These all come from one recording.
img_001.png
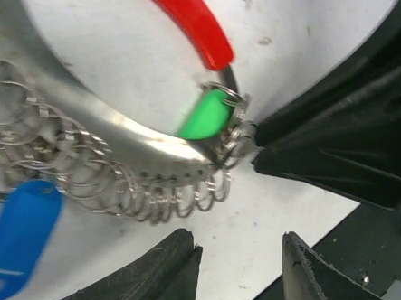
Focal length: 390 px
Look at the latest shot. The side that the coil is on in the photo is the left.
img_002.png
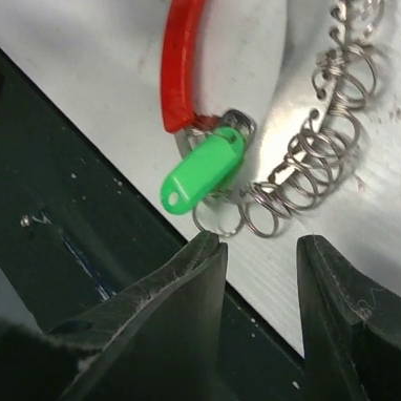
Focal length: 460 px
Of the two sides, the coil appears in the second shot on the right.
